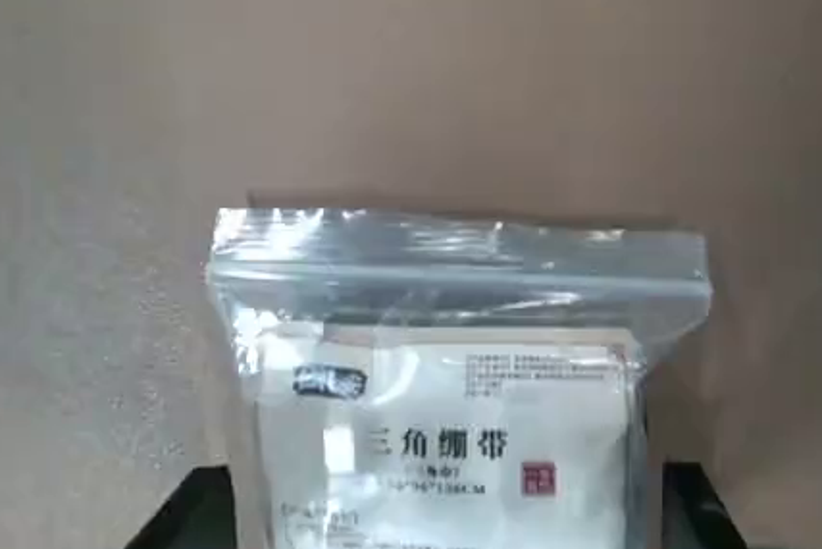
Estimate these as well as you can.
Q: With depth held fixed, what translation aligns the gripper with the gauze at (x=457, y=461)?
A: 0.002 meters right / 0.011 meters up
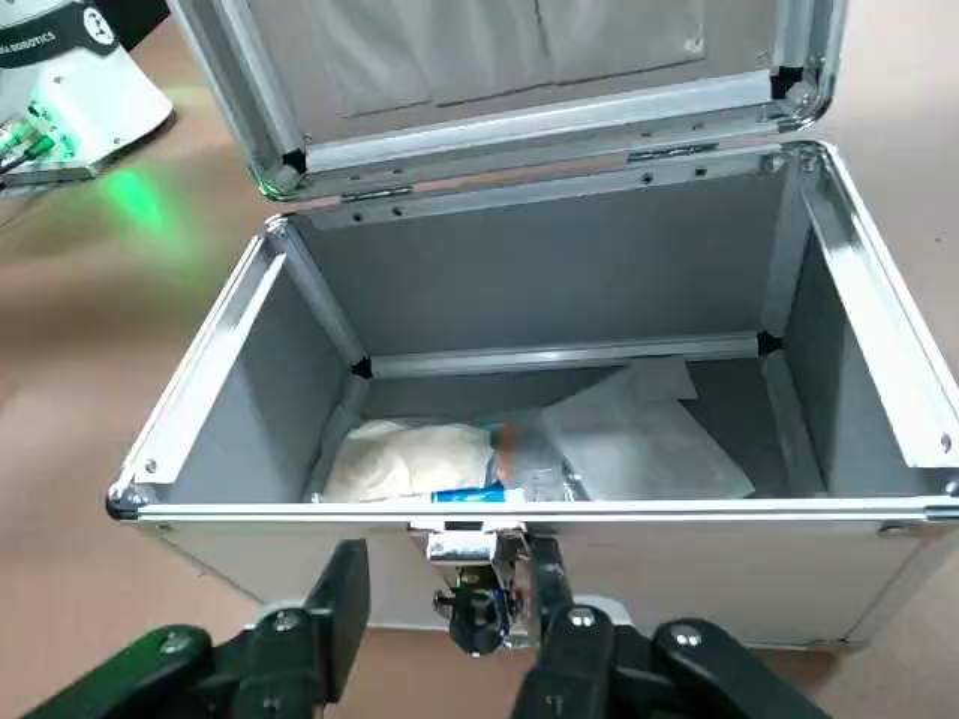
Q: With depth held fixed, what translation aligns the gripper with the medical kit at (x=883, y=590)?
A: 0.120 meters right / 0.010 meters down
